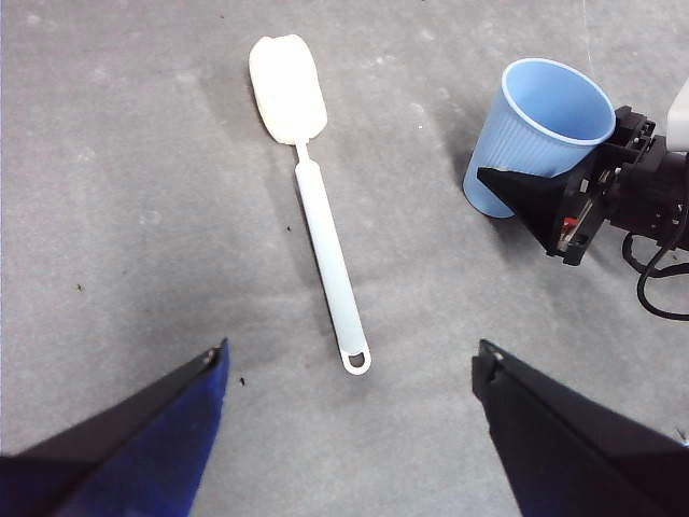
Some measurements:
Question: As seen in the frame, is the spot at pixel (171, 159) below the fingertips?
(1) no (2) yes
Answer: (1)

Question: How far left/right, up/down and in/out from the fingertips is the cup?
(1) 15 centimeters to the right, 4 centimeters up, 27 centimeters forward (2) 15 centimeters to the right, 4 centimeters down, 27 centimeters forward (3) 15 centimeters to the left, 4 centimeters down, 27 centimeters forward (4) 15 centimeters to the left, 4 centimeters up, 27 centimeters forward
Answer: (1)

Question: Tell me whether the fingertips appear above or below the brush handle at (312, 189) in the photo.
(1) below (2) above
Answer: (1)

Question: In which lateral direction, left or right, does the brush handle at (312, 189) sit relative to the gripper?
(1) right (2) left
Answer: (2)

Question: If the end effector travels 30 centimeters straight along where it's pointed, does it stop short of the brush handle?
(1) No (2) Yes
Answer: (1)

